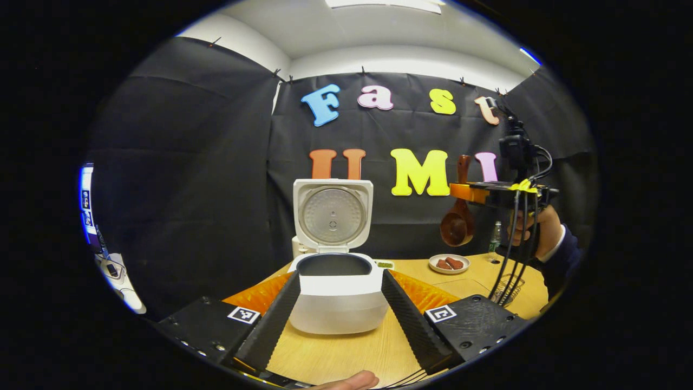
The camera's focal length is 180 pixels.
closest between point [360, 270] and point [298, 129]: point [360, 270]
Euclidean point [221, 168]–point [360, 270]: 31 in
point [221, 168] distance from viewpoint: 26 in
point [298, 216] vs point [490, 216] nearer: point [298, 216]
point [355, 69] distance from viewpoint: 37 in
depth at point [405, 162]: 36 in
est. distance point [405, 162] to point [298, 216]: 27 in
